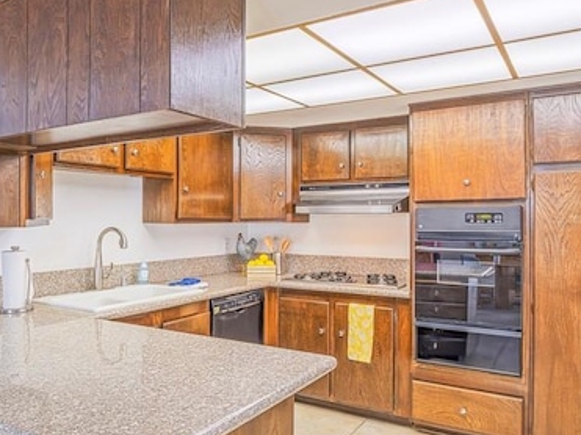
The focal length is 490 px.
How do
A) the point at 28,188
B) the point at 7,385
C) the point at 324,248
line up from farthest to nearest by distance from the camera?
1. the point at 324,248
2. the point at 28,188
3. the point at 7,385

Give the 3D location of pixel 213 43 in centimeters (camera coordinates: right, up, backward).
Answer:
(-23, 52, -144)

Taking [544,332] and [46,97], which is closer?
[46,97]

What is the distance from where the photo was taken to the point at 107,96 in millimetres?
1396

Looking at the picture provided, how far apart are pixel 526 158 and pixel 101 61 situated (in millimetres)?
2483

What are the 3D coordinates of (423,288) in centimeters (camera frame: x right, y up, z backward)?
(87, -47, -324)

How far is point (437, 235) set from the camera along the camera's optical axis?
10.5 ft

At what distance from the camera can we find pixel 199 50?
1.39 meters

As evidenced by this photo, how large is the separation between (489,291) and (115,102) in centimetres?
251

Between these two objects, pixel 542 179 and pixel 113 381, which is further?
pixel 542 179

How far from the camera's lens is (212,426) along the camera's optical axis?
1061mm

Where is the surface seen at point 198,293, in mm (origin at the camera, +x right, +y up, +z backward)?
(-582, -477, -3050)

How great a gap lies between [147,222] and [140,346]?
1832 millimetres

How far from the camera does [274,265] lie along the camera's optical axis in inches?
155

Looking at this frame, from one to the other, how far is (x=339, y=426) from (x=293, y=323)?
30.5 inches

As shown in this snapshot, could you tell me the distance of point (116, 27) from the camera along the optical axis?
137 centimetres

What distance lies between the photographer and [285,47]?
224cm

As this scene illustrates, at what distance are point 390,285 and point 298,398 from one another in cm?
112

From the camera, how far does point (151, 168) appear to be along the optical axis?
315 centimetres

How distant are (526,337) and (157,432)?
2.55m

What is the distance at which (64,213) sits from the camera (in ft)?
9.49

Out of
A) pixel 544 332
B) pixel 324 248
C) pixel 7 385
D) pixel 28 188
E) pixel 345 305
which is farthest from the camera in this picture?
pixel 324 248

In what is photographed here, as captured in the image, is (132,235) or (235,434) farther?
(132,235)
